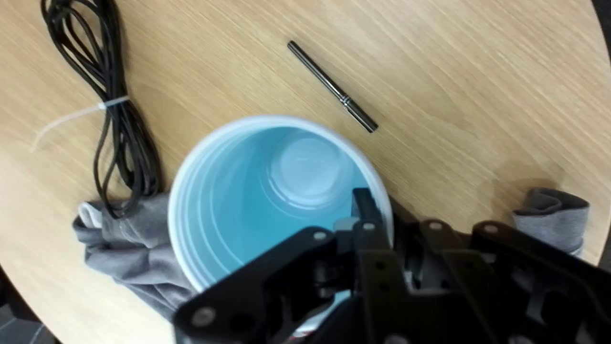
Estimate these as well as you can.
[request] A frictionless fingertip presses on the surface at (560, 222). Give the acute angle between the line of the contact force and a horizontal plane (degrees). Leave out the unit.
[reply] 81
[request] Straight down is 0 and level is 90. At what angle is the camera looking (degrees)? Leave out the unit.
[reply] 23
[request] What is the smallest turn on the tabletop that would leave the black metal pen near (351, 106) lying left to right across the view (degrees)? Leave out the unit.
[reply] 43
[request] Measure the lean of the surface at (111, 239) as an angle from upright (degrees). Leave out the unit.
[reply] 68
